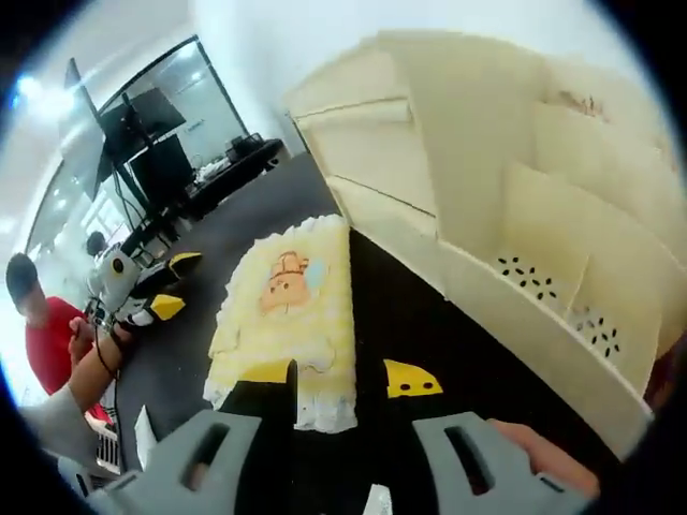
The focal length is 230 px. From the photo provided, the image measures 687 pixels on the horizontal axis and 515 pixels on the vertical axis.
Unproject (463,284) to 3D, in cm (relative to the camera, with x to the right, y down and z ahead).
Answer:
(6.4, 1.5, 10.7)

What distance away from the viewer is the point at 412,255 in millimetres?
146

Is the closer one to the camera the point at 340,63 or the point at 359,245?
the point at 340,63

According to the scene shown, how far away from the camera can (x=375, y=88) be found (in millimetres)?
70

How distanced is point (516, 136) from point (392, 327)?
0.15 m

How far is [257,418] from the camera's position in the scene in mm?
50

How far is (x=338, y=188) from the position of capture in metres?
0.18

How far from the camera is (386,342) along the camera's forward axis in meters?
0.13

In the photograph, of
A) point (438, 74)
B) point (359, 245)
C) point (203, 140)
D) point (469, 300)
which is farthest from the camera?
point (203, 140)

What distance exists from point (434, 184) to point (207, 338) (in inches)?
9.36

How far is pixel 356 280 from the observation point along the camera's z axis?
18.0cm

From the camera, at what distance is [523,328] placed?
0.07 m

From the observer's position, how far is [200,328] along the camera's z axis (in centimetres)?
21.2

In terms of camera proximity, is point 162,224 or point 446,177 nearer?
point 446,177

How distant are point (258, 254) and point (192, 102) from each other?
2495 mm

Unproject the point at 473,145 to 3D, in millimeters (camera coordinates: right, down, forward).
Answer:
(61, -51, 82)

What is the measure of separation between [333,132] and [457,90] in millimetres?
84

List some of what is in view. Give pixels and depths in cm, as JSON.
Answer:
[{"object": "cushion", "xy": [284, 311], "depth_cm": 15.5}, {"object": "cabinet", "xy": [483, 162], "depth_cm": 9.0}]
